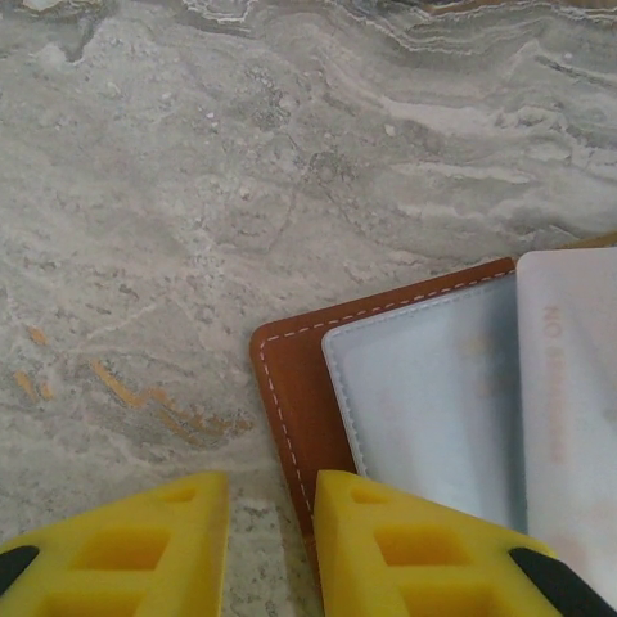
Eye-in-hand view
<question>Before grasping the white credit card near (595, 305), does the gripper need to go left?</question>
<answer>nope</answer>
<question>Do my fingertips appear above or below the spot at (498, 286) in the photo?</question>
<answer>below</answer>
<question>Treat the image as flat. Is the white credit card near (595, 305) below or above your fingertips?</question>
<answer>above</answer>
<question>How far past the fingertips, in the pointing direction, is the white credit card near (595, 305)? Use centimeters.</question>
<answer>0.9</answer>
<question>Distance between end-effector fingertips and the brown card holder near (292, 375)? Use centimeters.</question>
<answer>2.3</answer>
